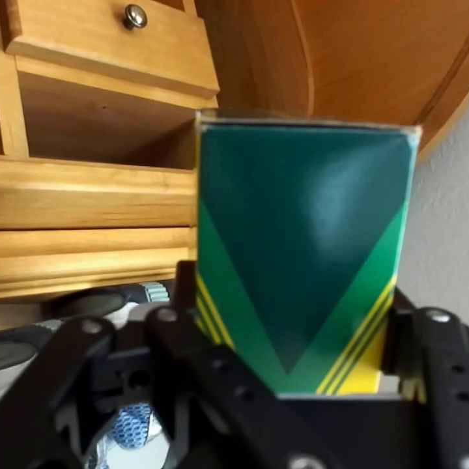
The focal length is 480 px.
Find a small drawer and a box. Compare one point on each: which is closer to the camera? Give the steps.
Small drawer: pixel (69, 33), depth ~ 37.0 cm
Box: pixel (303, 180), depth ~ 12.0 cm
Depths: 12.0 < 37.0
Answer: box
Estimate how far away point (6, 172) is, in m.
0.26
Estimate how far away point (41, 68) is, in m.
0.37
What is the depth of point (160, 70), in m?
0.42
